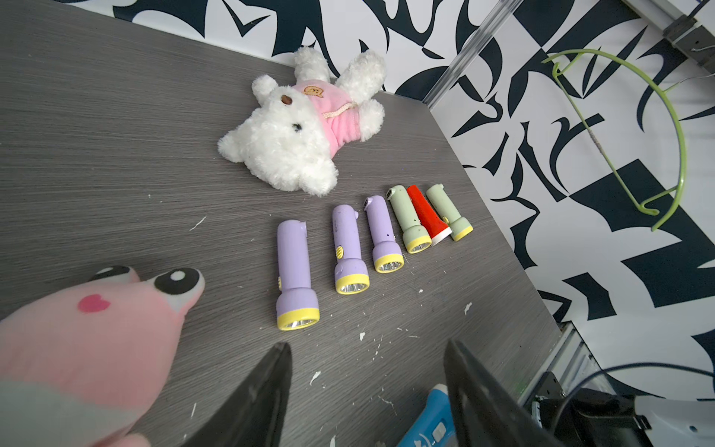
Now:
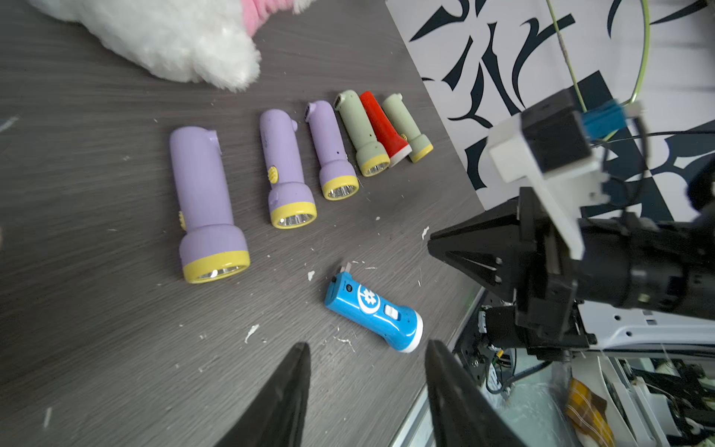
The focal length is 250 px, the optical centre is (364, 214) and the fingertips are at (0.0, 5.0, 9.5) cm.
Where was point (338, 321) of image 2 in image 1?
[383, 382]
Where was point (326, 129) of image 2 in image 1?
[379, 216]
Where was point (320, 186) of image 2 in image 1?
[373, 261]
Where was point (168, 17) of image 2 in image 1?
[290, 159]
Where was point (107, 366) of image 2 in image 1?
[227, 382]
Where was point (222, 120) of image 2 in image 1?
[308, 212]
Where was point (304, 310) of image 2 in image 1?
[355, 366]
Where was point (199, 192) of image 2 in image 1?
[291, 263]
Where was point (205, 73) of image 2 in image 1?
[304, 187]
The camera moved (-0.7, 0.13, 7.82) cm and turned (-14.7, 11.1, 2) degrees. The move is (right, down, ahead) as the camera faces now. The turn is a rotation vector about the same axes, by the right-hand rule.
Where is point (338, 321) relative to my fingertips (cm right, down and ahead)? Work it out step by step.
Match in image 1: (383, 382)
Lens distortion: small, but non-square pixels can throw off triangulation
Depth by eye: about 27.7 cm
Right of the camera: about -2.8 cm
Down from the camera: about 11.1 cm
Offset = (right, down, depth) - fingertips = (-2.8, 11.1, 27.7) - (0.0, 5.0, 9.5) = (-2.8, 6.1, 18.2) cm
Between the fingers? no
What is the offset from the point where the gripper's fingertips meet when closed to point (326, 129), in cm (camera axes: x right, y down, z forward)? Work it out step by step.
Match in image 1: (379, 216)
Lens distortion: small, but non-square pixels can throw off triangulation
Depth by eye: about 31.2 cm
Right of the camera: about -4.7 cm
Down from the camera: about -10.0 cm
Offset = (right, down, depth) - fingertips = (-4.7, -10.0, 31.2) - (0.0, 5.0, 9.5) = (-4.7, -15.0, 21.7) cm
Between the fingers? no
